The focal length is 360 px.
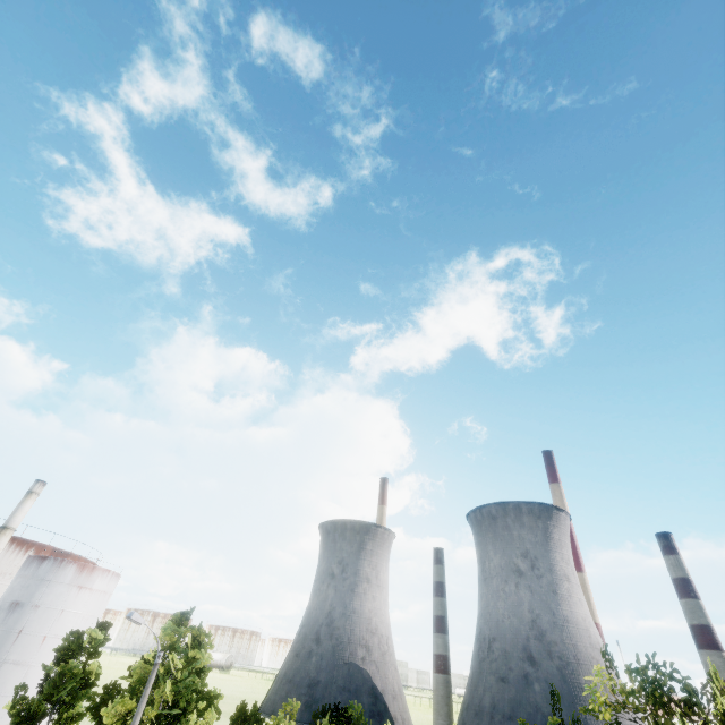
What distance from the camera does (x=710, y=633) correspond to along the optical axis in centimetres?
6419

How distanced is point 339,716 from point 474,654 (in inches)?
3043

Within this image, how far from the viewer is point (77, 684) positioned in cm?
2623

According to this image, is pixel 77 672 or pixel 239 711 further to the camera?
pixel 77 672

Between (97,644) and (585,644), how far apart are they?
79.7 m

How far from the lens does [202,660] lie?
22.1 m

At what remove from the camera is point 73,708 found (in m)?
26.8

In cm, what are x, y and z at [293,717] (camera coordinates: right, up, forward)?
(-367, -1904, 1944)

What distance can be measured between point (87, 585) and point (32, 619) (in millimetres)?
6192

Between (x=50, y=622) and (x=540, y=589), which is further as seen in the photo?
(x=540, y=589)

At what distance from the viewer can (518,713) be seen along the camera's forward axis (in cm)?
6081

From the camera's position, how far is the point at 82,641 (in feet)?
92.1

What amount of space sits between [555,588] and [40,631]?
86.5 m

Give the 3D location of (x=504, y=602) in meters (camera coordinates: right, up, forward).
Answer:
(29.49, -49.69, 75.19)

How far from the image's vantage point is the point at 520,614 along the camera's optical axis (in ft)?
236

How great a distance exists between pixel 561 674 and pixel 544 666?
2.67 m

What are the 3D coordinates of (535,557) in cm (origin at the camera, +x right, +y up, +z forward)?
(3726, -4215, 7819)

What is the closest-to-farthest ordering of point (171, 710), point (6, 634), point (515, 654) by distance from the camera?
point (171, 710) < point (6, 634) < point (515, 654)

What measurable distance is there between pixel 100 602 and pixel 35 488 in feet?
62.9

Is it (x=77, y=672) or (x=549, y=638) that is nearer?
(x=77, y=672)

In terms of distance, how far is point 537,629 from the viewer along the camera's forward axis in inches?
2719

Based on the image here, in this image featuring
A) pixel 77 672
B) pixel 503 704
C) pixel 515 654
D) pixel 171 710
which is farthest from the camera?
pixel 515 654

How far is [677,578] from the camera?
70.6 metres
